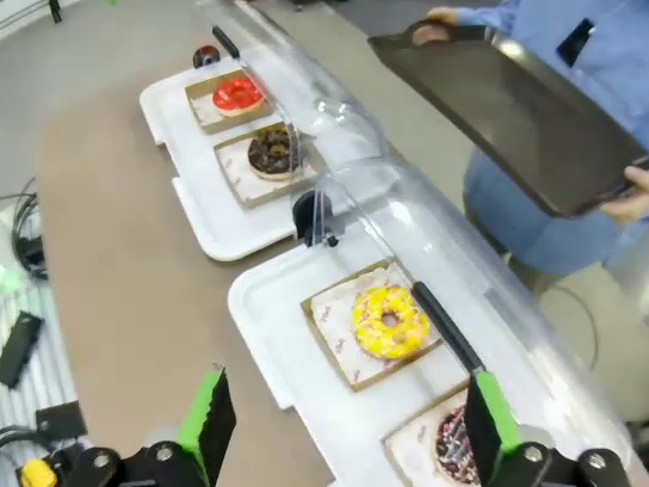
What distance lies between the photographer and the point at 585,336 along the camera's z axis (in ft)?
4.78

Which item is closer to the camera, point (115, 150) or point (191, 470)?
point (191, 470)

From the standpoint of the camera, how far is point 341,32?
248.4 centimetres

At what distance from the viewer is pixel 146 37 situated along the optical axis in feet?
8.05

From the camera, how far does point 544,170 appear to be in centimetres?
46.9

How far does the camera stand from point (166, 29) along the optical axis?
2.50 metres

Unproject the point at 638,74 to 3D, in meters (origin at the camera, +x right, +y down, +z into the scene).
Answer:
(0.448, -0.247, 0.469)

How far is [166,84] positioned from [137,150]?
16.7cm

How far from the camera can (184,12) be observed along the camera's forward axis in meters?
2.62

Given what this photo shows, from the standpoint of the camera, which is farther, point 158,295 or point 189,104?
point 189,104

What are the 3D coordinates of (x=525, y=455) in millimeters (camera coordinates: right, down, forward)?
(47, 49, 85)

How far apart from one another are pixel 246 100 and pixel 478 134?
416mm

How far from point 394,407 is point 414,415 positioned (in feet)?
0.09

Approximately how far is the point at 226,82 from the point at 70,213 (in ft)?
1.18

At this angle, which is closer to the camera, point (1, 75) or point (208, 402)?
point (208, 402)

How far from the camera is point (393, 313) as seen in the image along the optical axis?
0.52 meters

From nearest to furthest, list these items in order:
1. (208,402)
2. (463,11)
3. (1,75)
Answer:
(208,402), (463,11), (1,75)

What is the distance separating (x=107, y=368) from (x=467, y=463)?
0.45 metres

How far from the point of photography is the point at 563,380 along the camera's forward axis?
33.0cm

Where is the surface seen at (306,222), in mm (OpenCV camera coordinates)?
(-24, -27, 568)

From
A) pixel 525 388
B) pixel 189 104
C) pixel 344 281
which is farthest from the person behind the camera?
pixel 189 104

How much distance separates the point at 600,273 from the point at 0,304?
205.1cm

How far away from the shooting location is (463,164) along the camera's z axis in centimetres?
186.3
